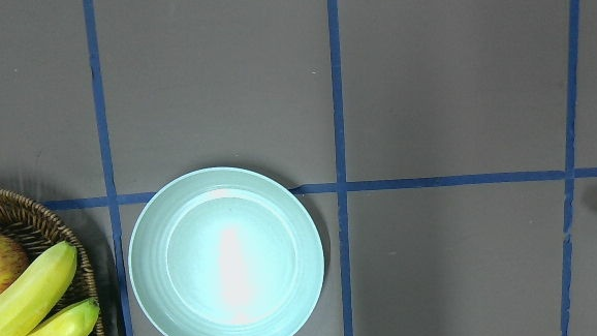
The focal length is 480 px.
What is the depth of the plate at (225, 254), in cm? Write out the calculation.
Actual size: about 19.6 cm
Edge pixels: (129, 246), (323, 277)
Apparent size = sqrt((323 - 129)^2 + (277 - 246)^2) = 196 px
Depth = focal length * actual size / apparent size = 480 * 19.6 / 196 = 48.0 cm
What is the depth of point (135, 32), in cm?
47.3
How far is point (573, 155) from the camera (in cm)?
50.1
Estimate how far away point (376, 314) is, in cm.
52.5
